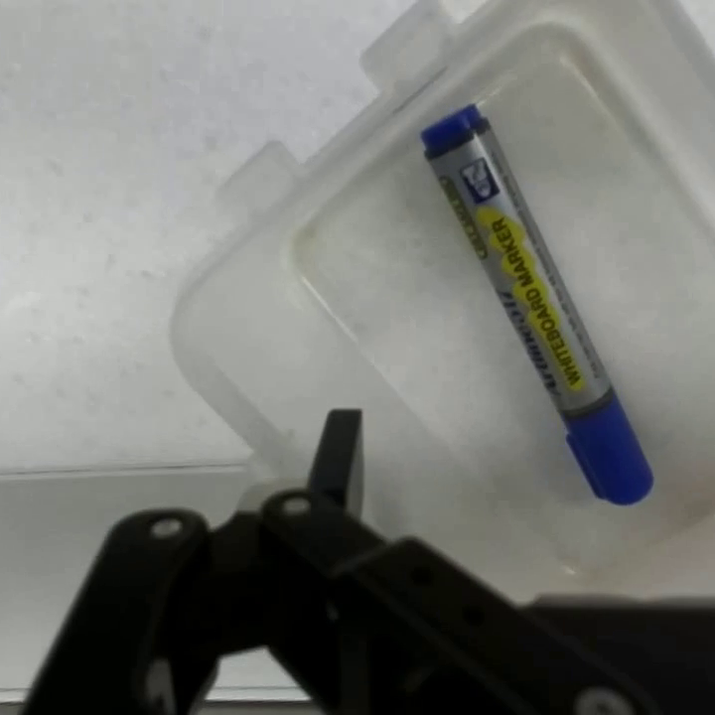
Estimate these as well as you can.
End to end, the marker spans about thirteen centimetres.
Looking through the camera, the marker is about twenty centimetres away.
Along the camera's viewing axis, the bowl is twenty-four centimetres out.
